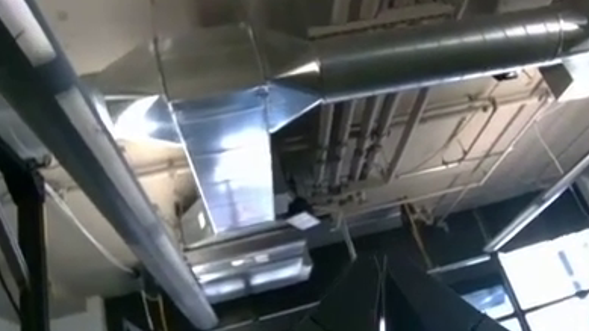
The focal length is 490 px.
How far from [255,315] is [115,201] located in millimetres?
3354

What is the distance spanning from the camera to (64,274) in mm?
4540

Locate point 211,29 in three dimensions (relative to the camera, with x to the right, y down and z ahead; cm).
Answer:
(-34.6, -57.3, 216.9)

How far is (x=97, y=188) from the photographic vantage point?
6.682 feet

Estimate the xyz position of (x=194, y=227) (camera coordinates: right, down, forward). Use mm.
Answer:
(-766, 486, 3902)

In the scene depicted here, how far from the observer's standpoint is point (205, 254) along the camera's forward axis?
419.3 cm

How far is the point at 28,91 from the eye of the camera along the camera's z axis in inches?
56.73

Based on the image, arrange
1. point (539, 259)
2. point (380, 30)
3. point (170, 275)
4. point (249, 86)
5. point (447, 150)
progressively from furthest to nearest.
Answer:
point (539, 259), point (447, 150), point (170, 275), point (380, 30), point (249, 86)

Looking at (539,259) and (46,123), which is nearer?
(46,123)

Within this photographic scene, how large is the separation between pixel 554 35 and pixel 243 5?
1527 mm

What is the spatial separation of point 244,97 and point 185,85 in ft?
0.781

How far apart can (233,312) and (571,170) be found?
3540 millimetres

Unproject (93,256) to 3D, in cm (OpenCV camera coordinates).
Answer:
(-172.8, 79.1, 439.4)

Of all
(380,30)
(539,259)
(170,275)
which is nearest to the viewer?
(380,30)

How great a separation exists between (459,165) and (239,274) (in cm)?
229.5

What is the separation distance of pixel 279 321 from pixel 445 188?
7.301ft

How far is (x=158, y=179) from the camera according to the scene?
3.604m

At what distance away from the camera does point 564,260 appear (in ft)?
16.201

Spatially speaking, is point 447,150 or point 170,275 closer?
point 170,275

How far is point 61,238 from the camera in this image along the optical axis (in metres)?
3.984

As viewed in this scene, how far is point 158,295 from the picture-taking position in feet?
17.675

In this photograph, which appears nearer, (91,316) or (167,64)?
(167,64)

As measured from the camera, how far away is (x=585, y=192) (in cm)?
515.5
